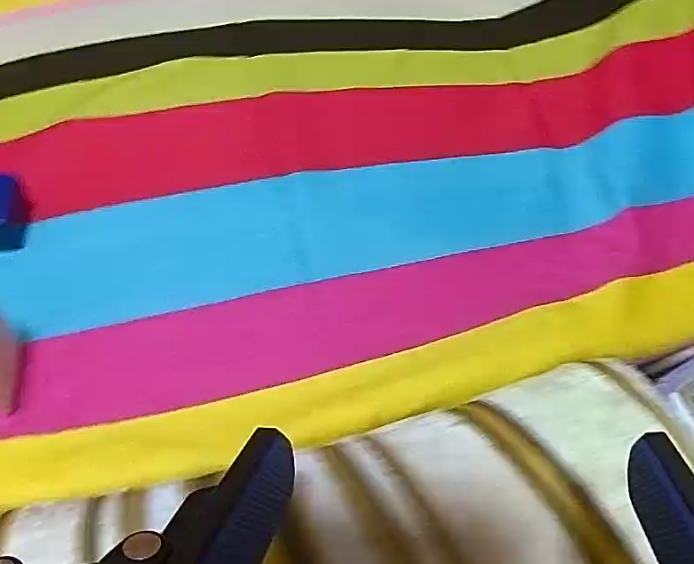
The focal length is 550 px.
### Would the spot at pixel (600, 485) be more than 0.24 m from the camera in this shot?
no

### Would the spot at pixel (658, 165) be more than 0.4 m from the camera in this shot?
no

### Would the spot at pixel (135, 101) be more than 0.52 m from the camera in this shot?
no

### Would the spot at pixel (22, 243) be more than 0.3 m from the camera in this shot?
no

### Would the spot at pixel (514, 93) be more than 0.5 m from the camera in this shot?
no

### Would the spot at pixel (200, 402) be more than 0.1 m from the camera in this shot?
yes

